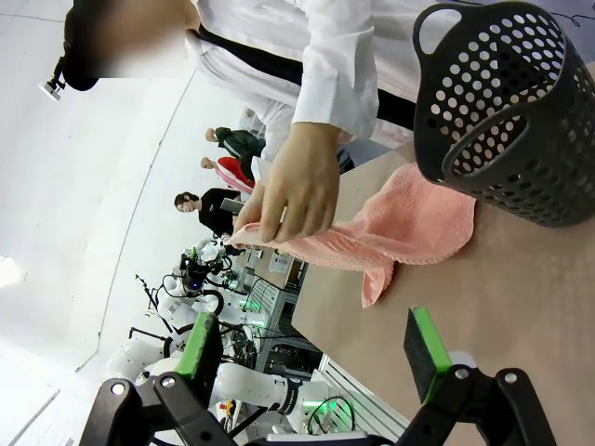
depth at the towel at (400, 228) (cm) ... 69.0
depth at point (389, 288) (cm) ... 70.5
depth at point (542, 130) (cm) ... 20.8
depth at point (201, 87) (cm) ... 472.4
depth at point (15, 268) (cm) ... 376.3
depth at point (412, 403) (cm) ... 50.0
